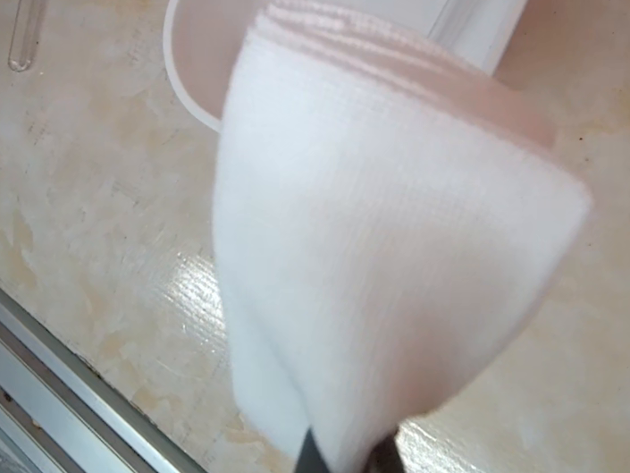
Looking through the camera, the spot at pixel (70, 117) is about 15.7 inches away.
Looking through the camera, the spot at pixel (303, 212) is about 3.3 inches away.
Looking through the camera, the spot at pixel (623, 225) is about 11.1 inches away.
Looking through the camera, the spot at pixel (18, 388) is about 16.3 inches away.
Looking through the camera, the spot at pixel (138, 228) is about 14.9 inches away.
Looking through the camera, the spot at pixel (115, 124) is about 15.2 inches away.
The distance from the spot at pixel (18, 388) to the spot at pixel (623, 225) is 14.6 inches.
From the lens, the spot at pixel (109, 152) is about 15.3 inches away.
